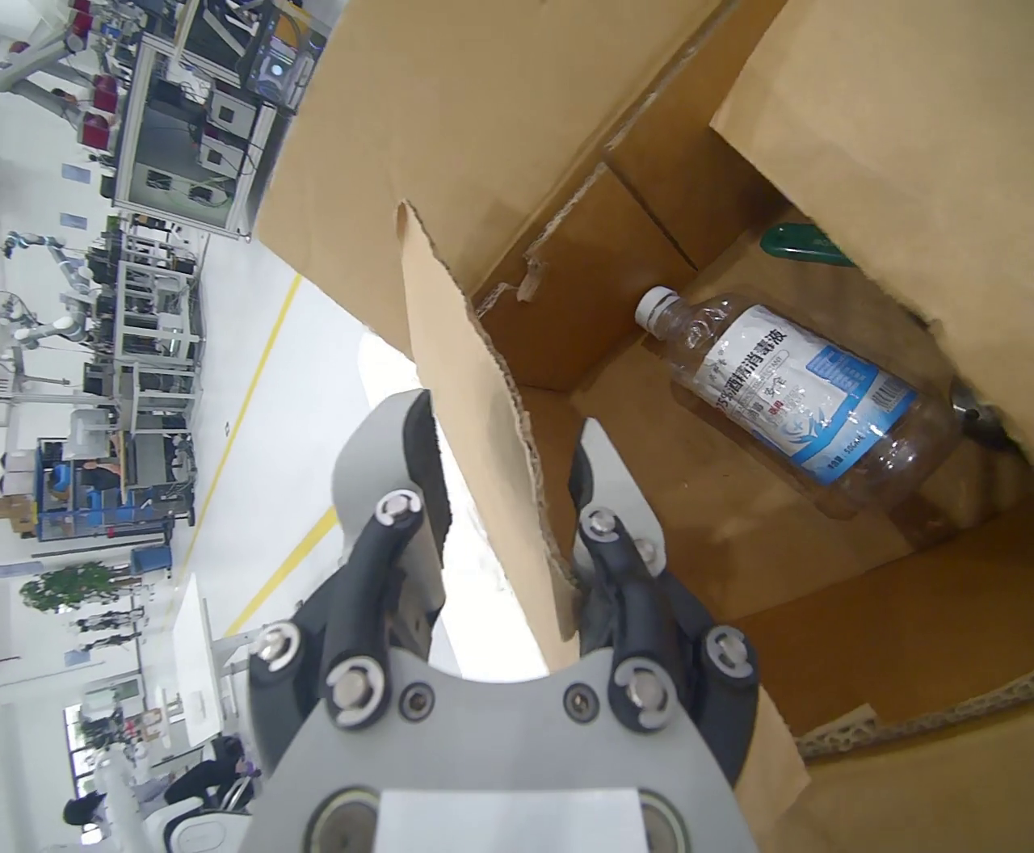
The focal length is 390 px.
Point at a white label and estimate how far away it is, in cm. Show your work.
Location: (802, 395)
Opposite edges: (723, 334), (876, 442)
Apparent span = √((876 − 723)² + (442 − 334)²) = 187 px
Physical span ≈ 9.2 cm
Distance from the camera = focal length × physical span ÷ apparent span = 390 × 9.2 ÷ 187 = 19.2 cm
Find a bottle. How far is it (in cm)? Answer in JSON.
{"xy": [852, 430], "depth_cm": 18.0}
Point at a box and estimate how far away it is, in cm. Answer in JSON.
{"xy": [554, 152], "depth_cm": 17.4}
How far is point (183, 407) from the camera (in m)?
4.32
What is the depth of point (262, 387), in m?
2.75
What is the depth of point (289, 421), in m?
2.40
